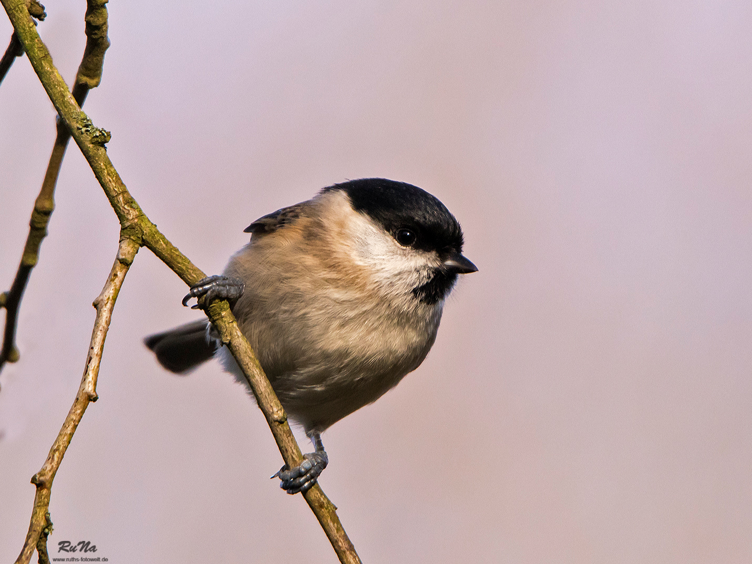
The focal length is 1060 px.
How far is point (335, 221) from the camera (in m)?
0.237
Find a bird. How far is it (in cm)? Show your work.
Position in the image: (330, 301)
Opposite edges: (237, 379), (444, 208)
Apparent span = sqrt((444 - 237)**2 + (379 - 208)**2) = 268 px
Actual span ~ 5.8 cm
Distance = focal length * actual span / apparent span = 1060 * 5.8 / 268 = 22.9 cm
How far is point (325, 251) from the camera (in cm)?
22.8
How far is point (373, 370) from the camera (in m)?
0.228
